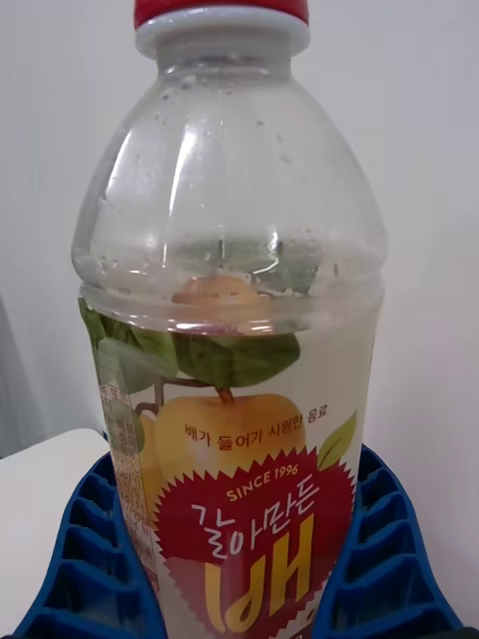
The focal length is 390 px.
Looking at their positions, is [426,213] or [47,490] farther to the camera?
[47,490]

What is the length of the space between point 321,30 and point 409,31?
59 millimetres

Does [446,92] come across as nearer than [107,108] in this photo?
Yes

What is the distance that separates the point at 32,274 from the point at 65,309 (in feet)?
0.507

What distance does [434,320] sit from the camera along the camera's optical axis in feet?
0.814

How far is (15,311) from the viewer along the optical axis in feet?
3.002

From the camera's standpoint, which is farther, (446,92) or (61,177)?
(61,177)

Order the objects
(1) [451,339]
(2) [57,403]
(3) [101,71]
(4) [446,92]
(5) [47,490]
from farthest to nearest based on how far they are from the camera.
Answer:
(2) [57,403], (5) [47,490], (3) [101,71], (1) [451,339], (4) [446,92]

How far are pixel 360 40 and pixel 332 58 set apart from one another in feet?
0.064

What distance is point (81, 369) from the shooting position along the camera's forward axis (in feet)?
2.278

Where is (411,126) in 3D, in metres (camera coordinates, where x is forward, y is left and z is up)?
(0.224, -0.102, 0.114)

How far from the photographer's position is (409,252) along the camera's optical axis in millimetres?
244

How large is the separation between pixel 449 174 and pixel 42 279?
2.327ft

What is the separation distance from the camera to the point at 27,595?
41.6 cm

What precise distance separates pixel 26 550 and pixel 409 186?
1.820 feet

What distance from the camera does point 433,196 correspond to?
0.226 metres

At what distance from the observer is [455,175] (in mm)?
216

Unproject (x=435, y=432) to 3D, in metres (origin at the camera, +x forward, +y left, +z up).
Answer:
(0.262, -0.135, -0.074)

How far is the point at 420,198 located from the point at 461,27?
0.084 metres

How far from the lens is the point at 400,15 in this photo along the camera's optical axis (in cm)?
21.5

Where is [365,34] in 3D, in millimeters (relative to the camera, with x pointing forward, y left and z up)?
(230, -77, 171)

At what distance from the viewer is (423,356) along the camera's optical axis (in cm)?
25.8

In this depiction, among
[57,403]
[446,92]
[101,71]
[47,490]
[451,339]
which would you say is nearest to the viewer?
[446,92]
